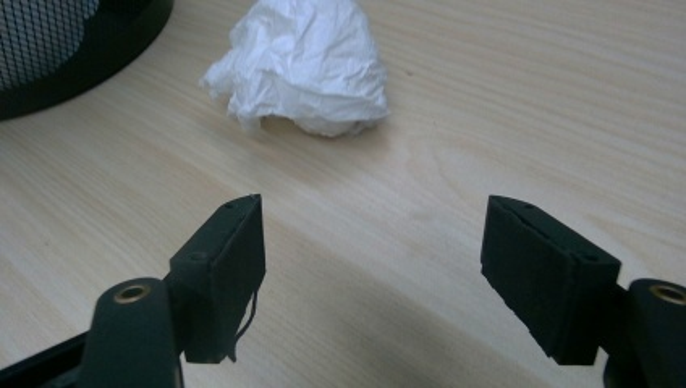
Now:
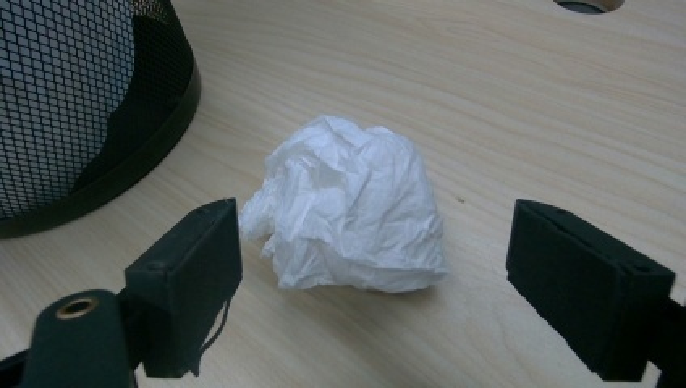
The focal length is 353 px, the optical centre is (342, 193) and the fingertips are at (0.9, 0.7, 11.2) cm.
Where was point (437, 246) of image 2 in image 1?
[379, 89]
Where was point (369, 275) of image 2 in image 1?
[316, 103]
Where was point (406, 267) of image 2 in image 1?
[348, 94]
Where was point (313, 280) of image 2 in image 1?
[267, 109]
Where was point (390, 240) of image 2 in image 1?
[333, 71]
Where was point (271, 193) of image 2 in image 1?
[234, 55]
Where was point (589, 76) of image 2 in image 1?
out of view
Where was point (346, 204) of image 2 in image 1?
[294, 40]
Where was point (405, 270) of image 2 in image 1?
[347, 98]
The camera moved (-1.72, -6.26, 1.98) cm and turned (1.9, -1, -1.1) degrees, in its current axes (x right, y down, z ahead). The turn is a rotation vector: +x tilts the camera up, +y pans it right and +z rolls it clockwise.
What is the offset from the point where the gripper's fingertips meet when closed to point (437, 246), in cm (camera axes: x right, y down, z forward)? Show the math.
Same point in image 1: (379, 89)
Lens distortion: small
Without the rotation = (379, 89) rotated by (-1.9, 1, 1.1) degrees = (387, 102)
Disparity in y = 102 − 246 = -144 px
Pixels from centre = 102 − 193 = -91 px
Depth = (focal length × move down − pixels from centre × move ahead) / disparity = (353 × (-6.26) − (-91) × 1.98) / (-144) = (-2209.78 − (-180.18)) / (-144) = -2029.6 / (-144) = 14.1 cm
Right of the camera = (x − centre x) × depth / focal length = (437 − 342) × 14.1 / 353 = 3.8 cm
Down from the camera = (y − centre y) × depth / focal length = (246 − 193) × 14.1 / 353 = 2.1 cm
Offset = (right, down, depth) − fingertips = (3.8, 2.1, 14.1) − (0.9, 0.7, 11.2) = (2.9, 1.4, 2.9) cm
Is that point where the fingertips would close? no
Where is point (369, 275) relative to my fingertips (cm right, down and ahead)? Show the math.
Same point in image 1: (316, 103)
Lens distortion: small
Without the rotation = (316, 103) rotated by (-1.9, 1, 1.1) degrees = (324, 115)
Disparity in y = 115 − 275 = -160 px
Pixels from centre = 115 − 193 = -78 px
Depth = (focal length × move down − pixels from centre × move ahead) / disparity = (353 × (-6.26) − (-78) × 1.98) / (-160) = (-2209.78 − (-154.44)) / (-160) = -2055.34 / (-160) = 12.8 cm
Right of the camera = (x − centre x) × depth / focal length = (369 − 342) × 12.8 / 353 = 1.0 cm
Down from the camera = (y − centre y) × depth / focal length = (275 − 193) × 12.8 / 353 = 3.0 cm
Offset = (right, down, depth) − fingertips = (1.0, 3.0, 12.8) − (0.9, 0.7, 11.2) = (0.1, 2.3, 1.6) cm
Is that point where the fingertips would close? no
